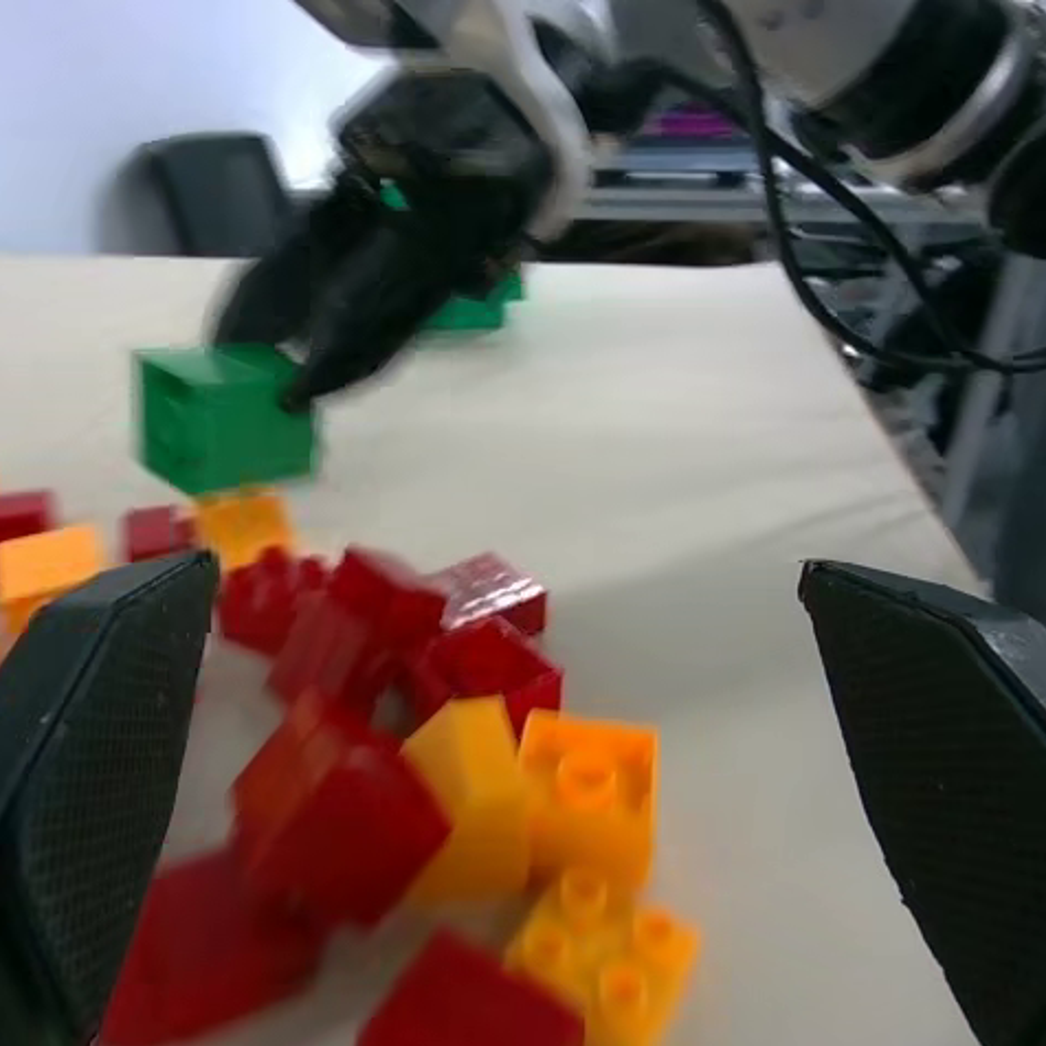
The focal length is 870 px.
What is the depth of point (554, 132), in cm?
23.0
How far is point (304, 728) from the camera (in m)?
0.182
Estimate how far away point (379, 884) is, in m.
0.172
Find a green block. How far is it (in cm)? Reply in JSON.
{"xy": [214, 427], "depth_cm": 24.6}
